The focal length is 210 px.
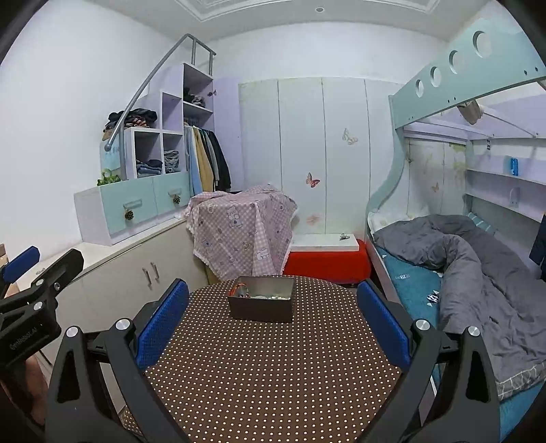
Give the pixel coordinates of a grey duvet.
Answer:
(478, 273)

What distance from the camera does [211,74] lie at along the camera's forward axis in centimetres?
160.5

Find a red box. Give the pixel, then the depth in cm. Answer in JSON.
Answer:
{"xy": [328, 259], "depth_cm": 157.8}

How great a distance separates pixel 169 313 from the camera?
3.43 inches

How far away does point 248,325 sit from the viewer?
0.426 meters

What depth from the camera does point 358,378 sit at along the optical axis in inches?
10.04

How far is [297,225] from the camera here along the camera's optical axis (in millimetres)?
1918

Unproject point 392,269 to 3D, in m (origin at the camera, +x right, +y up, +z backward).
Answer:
(0.712, -0.281, -1.076)

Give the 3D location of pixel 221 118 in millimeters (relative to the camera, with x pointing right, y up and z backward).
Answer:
(-452, 936, -1709)

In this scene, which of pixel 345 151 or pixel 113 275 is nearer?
pixel 113 275

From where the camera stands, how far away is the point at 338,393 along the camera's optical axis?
23.5 centimetres

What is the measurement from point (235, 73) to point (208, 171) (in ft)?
3.554

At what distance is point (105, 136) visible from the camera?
916mm

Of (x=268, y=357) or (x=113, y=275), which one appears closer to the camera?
(x=268, y=357)

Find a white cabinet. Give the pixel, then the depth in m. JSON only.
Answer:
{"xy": [137, 269], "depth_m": 0.831}

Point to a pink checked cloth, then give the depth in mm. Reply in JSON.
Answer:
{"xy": [242, 225], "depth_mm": 1230}

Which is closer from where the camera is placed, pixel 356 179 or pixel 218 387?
pixel 218 387

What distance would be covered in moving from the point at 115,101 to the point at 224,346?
160.5cm

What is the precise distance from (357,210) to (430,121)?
1008mm

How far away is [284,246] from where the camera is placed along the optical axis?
160.6 centimetres

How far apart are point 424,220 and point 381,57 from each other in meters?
1.545
